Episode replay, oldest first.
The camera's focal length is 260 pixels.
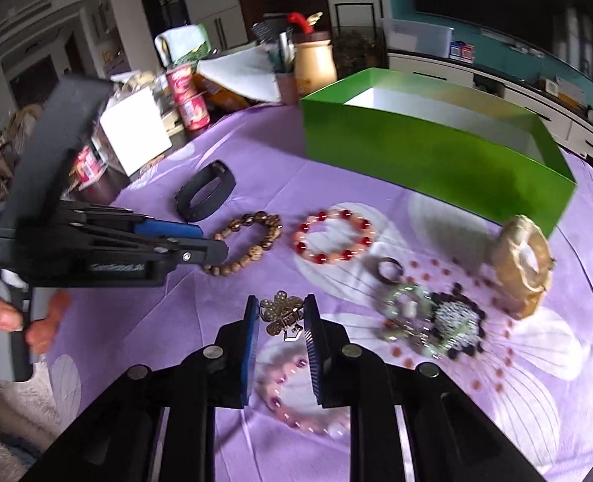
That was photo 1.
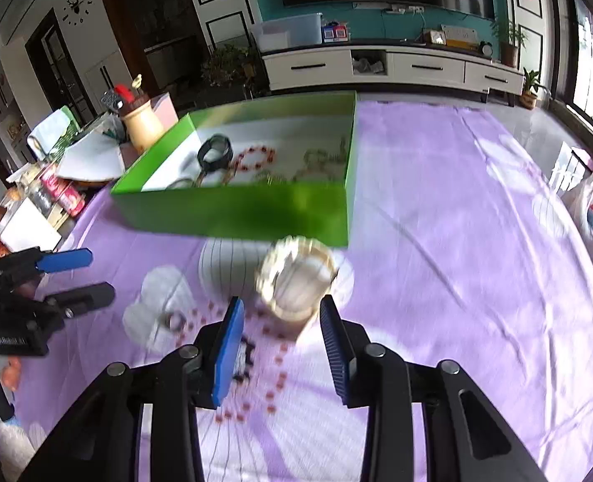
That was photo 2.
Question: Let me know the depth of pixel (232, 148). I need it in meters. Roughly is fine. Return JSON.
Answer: {"value_m": 0.38}

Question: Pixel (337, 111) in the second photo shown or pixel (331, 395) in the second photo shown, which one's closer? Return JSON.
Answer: {"value": "pixel (331, 395) in the second photo shown"}

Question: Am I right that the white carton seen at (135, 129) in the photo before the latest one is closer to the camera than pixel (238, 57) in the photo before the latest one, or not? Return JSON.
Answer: {"value": true}

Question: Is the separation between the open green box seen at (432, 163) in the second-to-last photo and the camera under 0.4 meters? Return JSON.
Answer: {"value": true}

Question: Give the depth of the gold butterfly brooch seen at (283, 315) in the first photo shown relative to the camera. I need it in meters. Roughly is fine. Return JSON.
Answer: {"value_m": 0.11}

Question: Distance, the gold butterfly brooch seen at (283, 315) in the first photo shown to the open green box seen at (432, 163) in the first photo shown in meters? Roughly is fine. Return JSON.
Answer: {"value_m": 0.18}

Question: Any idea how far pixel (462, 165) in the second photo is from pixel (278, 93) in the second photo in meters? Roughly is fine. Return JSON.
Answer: {"value_m": 1.73}

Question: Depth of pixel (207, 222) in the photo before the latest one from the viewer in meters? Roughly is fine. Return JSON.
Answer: {"value_m": 0.23}

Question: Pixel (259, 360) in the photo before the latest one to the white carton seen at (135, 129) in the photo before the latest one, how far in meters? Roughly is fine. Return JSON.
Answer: {"value_m": 0.38}

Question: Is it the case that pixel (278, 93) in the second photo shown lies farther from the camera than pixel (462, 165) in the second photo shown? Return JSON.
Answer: {"value": true}

